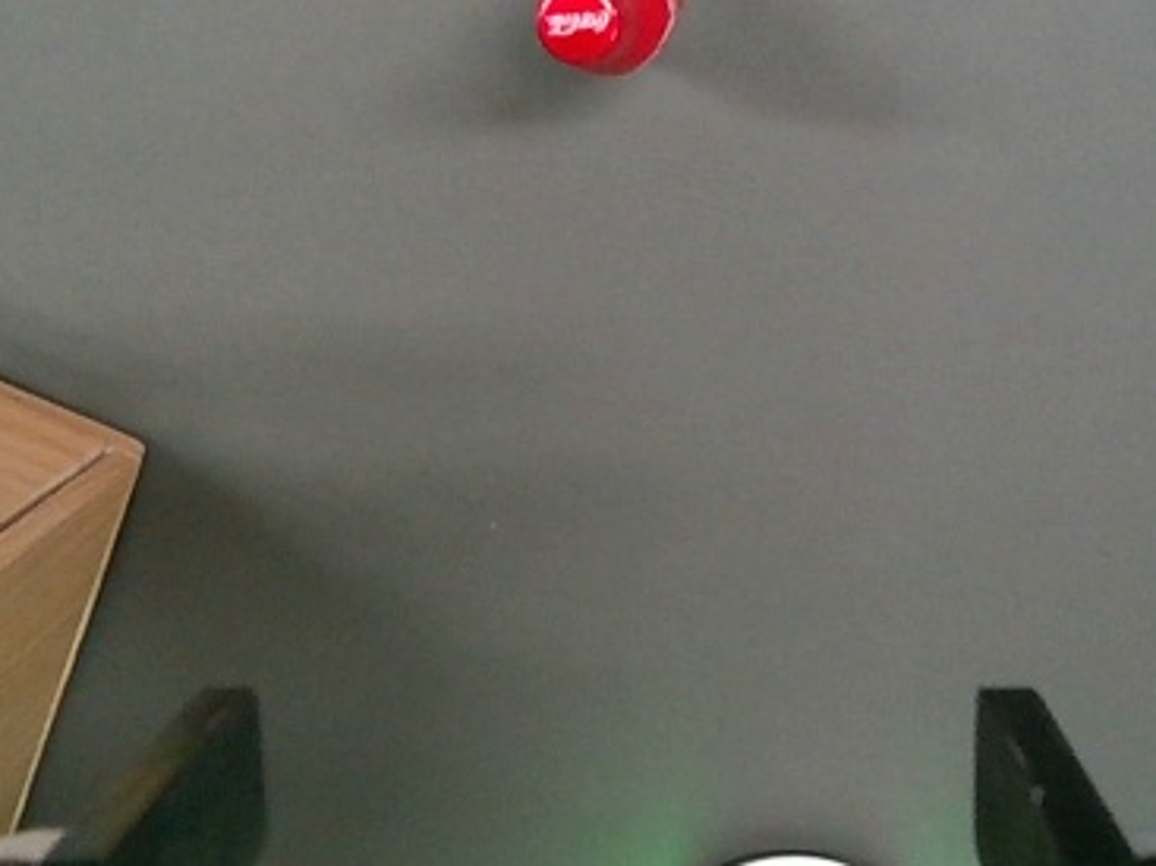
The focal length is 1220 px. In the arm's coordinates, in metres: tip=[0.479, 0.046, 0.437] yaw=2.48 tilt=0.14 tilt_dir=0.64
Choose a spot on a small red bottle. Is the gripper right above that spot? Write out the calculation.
Small red bottle: pixel (609, 7)
Going straight down, the gripper lands at: (699, 160)
Gap right in the image ≈ -0.023 m
Gap up in the image ≈ 0.080 m
Image right, in the arm's axes = (cos(yaw), sin(yaw)) = (cos(2.48), sin(2.48)) = (-0.789, 0.614)
Image up, in the arm's axes = (-sin(yaw), cos(yaw)) = (-0.614, -0.789)
Move = gap right × image right + gap up × image up = -0.023 × (-0.789, 0.614) + 0.080 × (-0.614, -0.789) = (-0.031, -0.077) m
Goal = tip + move = (0.479, 0.046) + (-0.031, -0.077) = (0.448, -0.031) m
Distance to move = √((-0.031)² + (-0.077)²) = 0.083 m
Lined up (within 0.02 m)? 0.083 ≥ 0.02, so no
